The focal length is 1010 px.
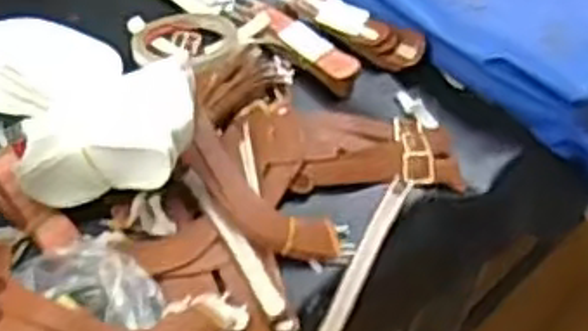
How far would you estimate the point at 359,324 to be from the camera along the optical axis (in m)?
1.464

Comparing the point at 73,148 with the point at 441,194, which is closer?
the point at 73,148

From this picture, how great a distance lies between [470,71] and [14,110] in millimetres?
413

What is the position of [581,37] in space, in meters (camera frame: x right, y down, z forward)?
(0.266, -0.119, 0.954)

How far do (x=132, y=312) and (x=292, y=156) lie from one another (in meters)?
0.198

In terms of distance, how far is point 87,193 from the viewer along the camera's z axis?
0.816 metres

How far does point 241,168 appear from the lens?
0.850 metres

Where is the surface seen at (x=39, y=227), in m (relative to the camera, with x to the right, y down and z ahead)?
(-0.210, 0.052, 0.822)

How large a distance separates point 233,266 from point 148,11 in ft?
0.925

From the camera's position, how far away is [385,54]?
3.139 feet

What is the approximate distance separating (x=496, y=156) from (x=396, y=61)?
12.9cm

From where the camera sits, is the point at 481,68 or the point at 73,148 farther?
the point at 481,68

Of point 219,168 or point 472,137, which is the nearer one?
point 219,168

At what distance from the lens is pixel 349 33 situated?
96.4 centimetres

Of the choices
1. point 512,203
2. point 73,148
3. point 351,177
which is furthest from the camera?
point 512,203

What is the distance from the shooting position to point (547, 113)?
0.921m

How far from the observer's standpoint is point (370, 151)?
2.905 ft

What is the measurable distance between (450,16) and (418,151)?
144 millimetres

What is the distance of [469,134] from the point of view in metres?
0.931

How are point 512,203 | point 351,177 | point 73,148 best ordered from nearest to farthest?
1. point 73,148
2. point 351,177
3. point 512,203

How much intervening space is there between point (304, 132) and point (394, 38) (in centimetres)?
14.6

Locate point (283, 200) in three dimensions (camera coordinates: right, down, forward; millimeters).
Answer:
(-9, 29, 853)

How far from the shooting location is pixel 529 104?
924 millimetres
